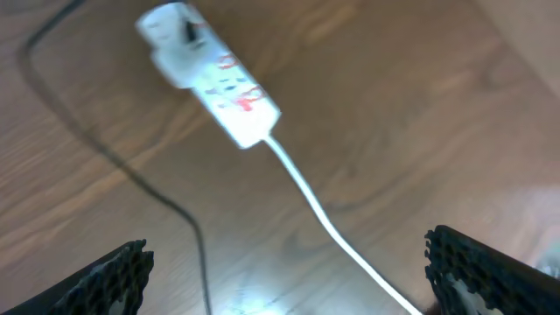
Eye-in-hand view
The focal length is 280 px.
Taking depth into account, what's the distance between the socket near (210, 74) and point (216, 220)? 17.8 cm
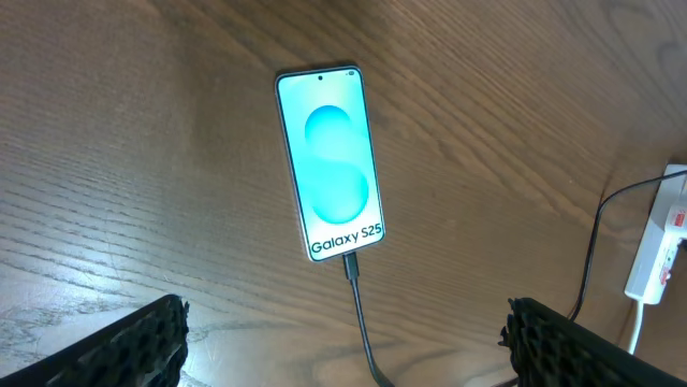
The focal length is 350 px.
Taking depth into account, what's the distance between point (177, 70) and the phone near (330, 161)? 12.1 cm
